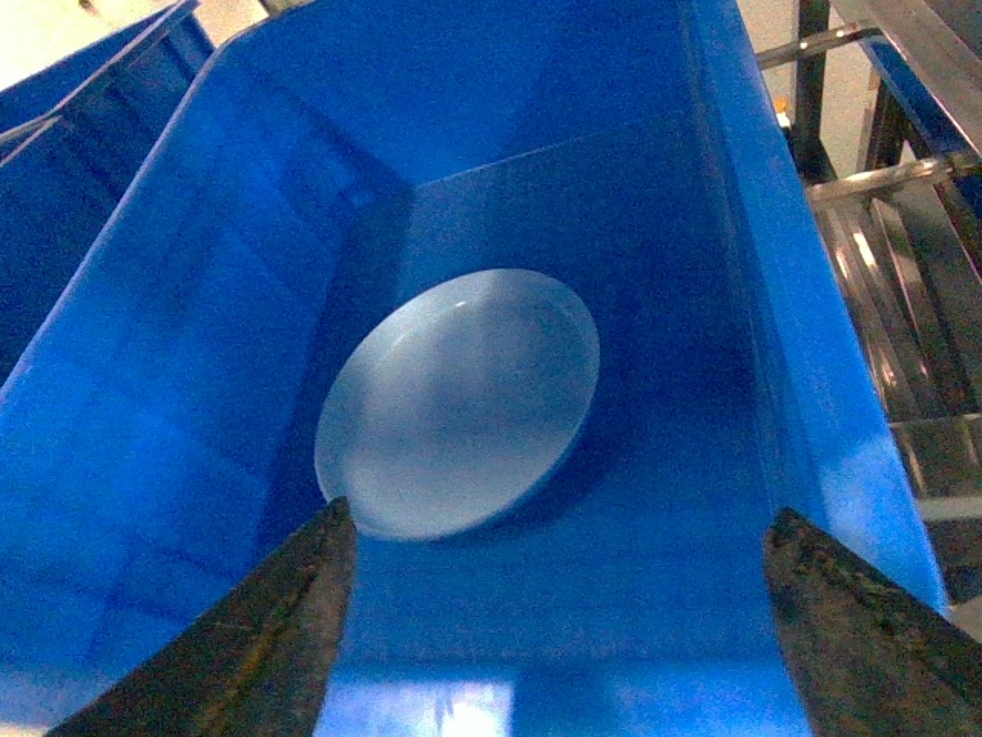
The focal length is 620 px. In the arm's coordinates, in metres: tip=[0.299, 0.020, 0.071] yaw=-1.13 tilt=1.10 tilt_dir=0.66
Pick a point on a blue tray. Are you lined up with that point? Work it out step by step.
Blue tray: pixel (660, 399)
Going straight down, the gripper lands at: (705, 660)
Offset right in the image ≈ -0.006 m
Offset up in the image ≈ 0.132 m
Image right, in the arm's axes = (cos(yaw), sin(yaw)) = (cos(-1.13), sin(-1.13)) = (0.427, -0.904)
Image up, in the arm's axes = (-sin(yaw), cos(yaw)) = (0.904, 0.427)
Move = offset right · image right + offset up · image up = -0.006 · (0.427, -0.904) + 0.132 · (0.904, 0.427) = (0.117, 0.062) m
New position = tip + move = (0.299, 0.020) + (0.117, 0.062) = (0.416, 0.082) m
Distance to move = √(0.117² + 0.062²) = 0.132 m
Lined up (within 0.02 m)? 0.132 ≥ 0.02, so no
